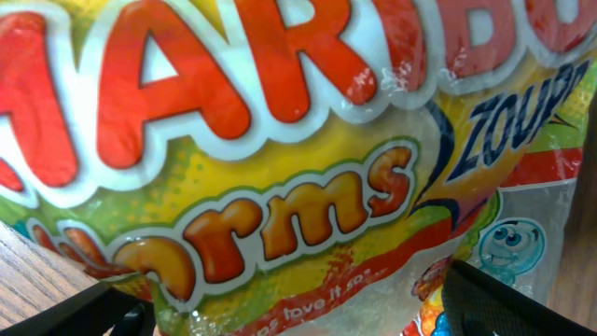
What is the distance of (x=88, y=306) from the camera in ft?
0.21

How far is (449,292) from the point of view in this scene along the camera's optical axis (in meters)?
0.09

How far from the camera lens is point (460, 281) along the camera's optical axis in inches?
3.36

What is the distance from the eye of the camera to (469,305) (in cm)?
8.1

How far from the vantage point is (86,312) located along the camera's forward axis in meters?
0.06

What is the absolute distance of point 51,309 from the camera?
62 millimetres

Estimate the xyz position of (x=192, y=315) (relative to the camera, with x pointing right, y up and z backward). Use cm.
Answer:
(-2.3, -3.0, -6.3)

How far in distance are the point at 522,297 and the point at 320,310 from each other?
47mm

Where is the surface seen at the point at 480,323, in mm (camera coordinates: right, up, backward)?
(46, -40, -77)

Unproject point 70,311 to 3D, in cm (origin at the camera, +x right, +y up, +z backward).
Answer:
(-4.7, -2.9, -6.1)

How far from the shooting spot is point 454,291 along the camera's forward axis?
0.09m

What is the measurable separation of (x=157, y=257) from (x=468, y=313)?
8.0 centimetres

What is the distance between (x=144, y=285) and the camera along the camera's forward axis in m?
0.06

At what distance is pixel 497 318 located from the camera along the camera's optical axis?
70 millimetres
